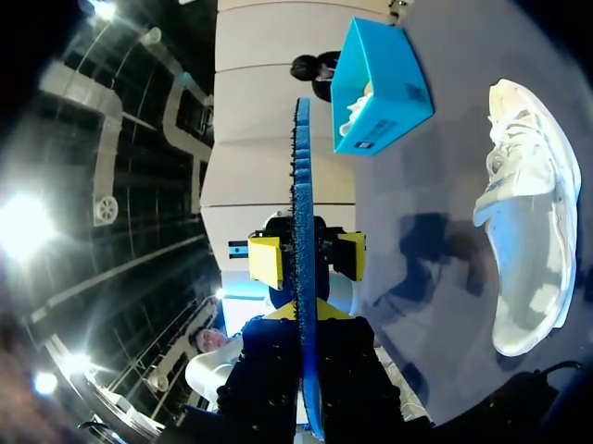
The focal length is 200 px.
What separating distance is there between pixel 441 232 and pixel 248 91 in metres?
1.980

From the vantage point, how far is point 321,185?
5.367ft

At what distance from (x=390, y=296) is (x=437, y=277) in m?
0.230

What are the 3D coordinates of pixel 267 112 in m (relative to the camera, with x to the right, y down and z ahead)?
(-0.405, -1.117, 1.625)

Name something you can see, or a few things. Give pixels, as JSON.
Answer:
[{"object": "insole", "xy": [302, 185]}]

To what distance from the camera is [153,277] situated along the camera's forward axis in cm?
325.5

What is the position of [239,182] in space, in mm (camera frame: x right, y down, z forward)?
(-611, -395, 1609)

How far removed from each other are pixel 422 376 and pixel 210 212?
1.778m

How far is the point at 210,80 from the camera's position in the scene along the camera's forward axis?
3.749 metres

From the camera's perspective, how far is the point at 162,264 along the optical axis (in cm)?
360.5

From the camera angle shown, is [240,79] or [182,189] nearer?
[240,79]

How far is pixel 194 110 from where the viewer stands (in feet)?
13.065

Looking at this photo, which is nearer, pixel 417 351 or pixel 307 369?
pixel 307 369

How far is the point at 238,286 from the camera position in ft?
6.432

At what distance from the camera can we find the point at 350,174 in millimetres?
1673

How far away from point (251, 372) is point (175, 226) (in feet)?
17.178

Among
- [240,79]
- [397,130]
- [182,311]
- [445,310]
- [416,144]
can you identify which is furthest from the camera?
[182,311]

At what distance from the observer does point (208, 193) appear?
156.8cm
